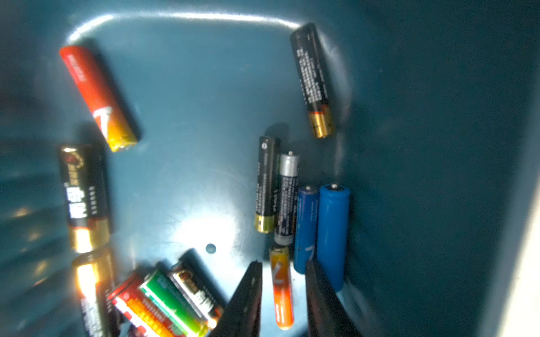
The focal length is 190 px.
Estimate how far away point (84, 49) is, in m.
0.078
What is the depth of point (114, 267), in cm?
10.1
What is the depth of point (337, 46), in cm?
8.5
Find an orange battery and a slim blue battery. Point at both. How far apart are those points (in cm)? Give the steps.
Orange battery: at (77, 57), depth ≈ 7.5 cm
Slim blue battery: at (308, 193), depth ≈ 8.8 cm
Difference in the image plane ≈ 10.7 cm
Depth difference = 8.8 - 7.5 = 1.3 cm
Total distance = √(difference in the image plane² + depth difference²) = √(10.7² + 1.3²) = 10.8 cm
